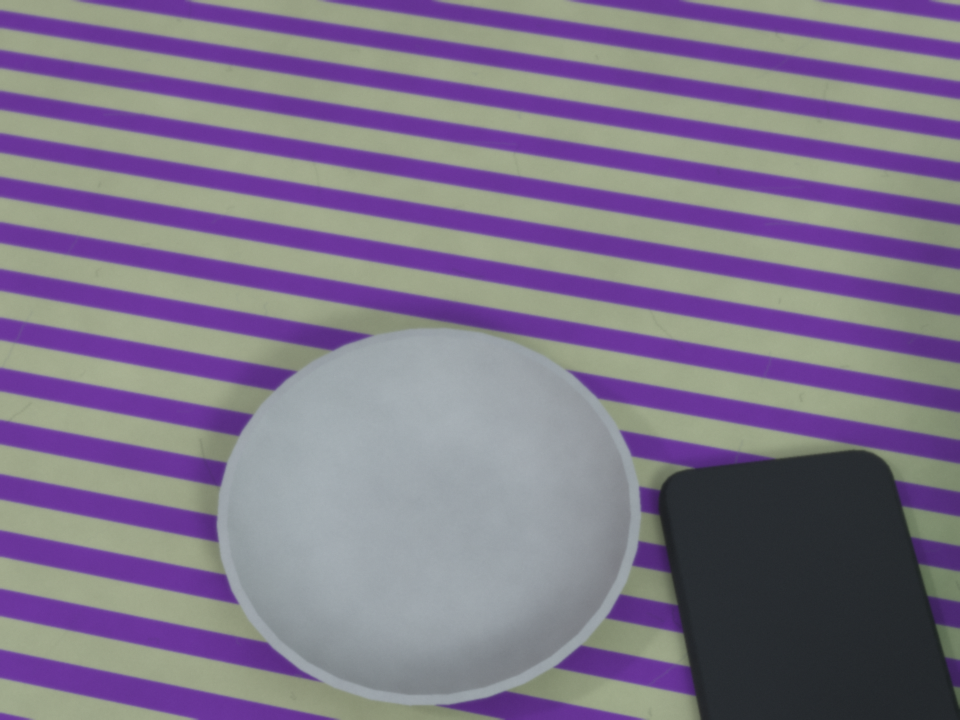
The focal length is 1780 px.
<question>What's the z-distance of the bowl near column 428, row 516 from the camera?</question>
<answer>Approximately 55.5 centimeters.</answer>
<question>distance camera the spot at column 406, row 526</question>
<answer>Approximately 55.3 centimeters.</answer>
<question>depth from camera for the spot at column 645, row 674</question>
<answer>Approximately 53.0 centimeters.</answer>
